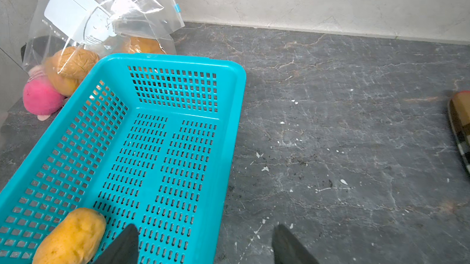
Stitching this image onto the right end of a panorama, would the potato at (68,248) sit nearer the stitch line than the far edge?
A: no
B: yes
Answer: B
From the camera's view, which way, right or left, would the potato need to slide to meet the gripper?
A: left
B: right
Answer: B
